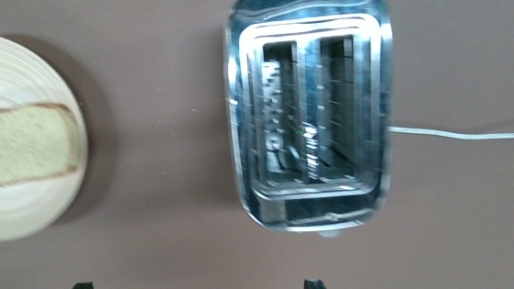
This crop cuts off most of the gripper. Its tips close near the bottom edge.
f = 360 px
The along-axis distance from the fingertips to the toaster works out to 18.7 cm.
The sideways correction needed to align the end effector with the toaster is 9.5 cm to the right.
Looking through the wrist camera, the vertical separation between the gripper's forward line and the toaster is 9.3 cm up.
